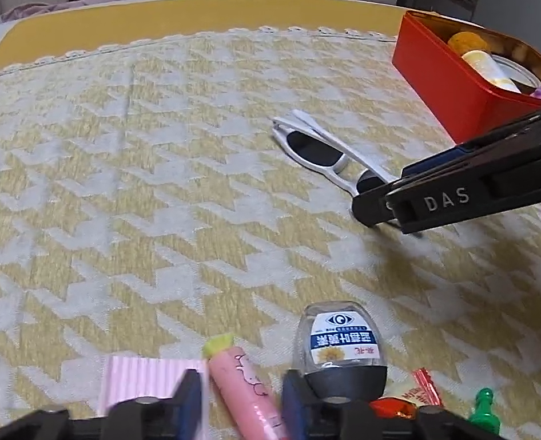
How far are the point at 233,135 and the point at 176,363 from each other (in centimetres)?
18.1

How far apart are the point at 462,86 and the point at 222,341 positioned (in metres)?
0.285

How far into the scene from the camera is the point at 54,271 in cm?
20.3

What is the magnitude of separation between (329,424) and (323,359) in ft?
0.225

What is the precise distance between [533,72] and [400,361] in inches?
17.46

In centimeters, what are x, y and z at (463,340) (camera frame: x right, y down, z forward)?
(10.1, 5.9, 19.9)

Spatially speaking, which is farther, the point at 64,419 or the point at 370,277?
the point at 370,277

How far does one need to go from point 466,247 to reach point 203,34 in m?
0.350

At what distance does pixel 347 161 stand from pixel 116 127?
0.168 metres

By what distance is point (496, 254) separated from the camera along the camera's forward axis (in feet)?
0.812

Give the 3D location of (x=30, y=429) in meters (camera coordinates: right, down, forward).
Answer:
(-0.054, 0.046, 0.077)

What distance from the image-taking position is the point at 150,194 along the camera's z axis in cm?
25.0

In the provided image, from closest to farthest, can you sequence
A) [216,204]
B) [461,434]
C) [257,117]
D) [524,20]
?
[461,434], [216,204], [257,117], [524,20]

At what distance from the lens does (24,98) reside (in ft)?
1.078

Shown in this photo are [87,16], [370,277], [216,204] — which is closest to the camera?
[370,277]

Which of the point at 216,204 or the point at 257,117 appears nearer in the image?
the point at 216,204

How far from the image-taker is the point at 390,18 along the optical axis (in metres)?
0.580

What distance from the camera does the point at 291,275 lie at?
21.7 centimetres

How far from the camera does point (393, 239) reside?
0.802ft

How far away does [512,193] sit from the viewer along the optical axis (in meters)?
0.134

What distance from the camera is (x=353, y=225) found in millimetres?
248

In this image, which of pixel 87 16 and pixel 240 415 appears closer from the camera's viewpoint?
pixel 240 415

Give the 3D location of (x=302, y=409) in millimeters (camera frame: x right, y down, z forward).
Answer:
(9, 49, 104)
